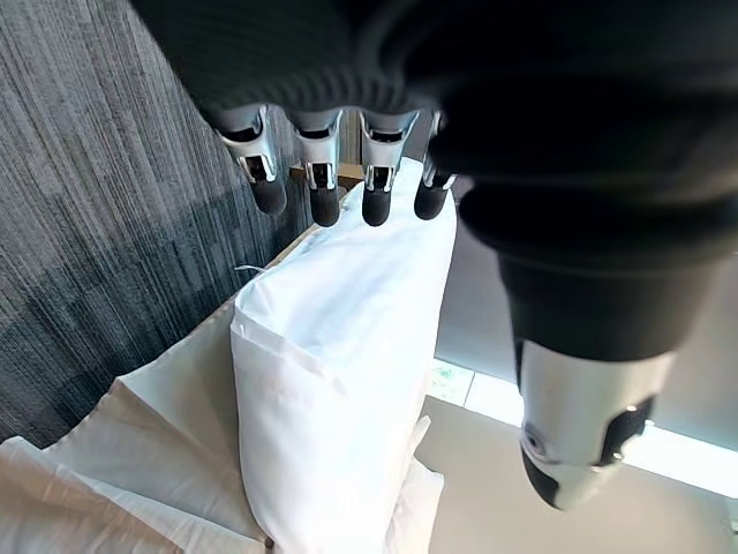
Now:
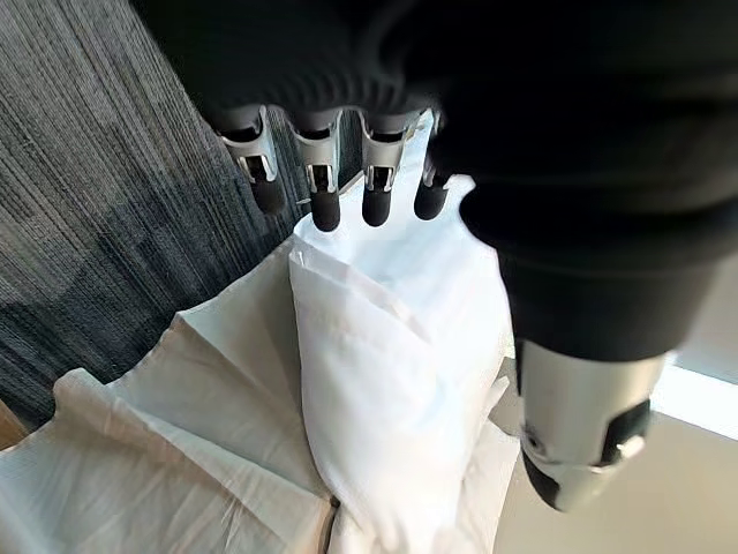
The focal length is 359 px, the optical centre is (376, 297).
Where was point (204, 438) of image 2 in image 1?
[146, 497]
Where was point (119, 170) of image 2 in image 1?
[58, 235]
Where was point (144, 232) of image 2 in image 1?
[77, 293]
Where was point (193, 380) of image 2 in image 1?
[133, 443]
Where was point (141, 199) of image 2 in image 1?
[77, 261]
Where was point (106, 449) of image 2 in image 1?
[47, 514]
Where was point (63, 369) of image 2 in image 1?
out of view
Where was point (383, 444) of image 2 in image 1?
[311, 489]
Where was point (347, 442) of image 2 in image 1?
[280, 490]
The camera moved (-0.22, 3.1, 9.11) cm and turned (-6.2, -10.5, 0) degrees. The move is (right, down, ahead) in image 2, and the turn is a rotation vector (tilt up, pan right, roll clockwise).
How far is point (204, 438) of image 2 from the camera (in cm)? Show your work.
Match in image 1: (146, 497)
Lens distortion: small
Corrected for the turn = (146, 497) rotated by (6.2, 10.5, 0) degrees = (238, 434)
Parallax in x = 238 - 204 = 34 px
Pixels from centre = 238 - 376 = -138 px
Depth = (focal length · move right - pixels from centre · move ahead) / parallax = (359 · (-0.22) - (-138) · 9.11) / 34 = (-78.98 - (-1257.18)) / 34 = 1178.2 / 34 = 34.7 cm
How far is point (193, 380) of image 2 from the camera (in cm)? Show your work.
Match in image 1: (133, 443)
Lens distortion: small
Corrected for the turn = (133, 443) rotated by (6.2, 10.5, 0) degrees = (226, 388)
Parallax in x = 226 - 193 = 33 px
Pixels from centre = 226 - 376 = -150 px
Depth = (focal length · move right - pixels from centre · move ahead) / parallax = (359 · (-0.22) - (-150) · 9.11) / 33 = (-78.98 - (-1366.5)) / 33 = 1287.52 / 33 = 39.0 cm
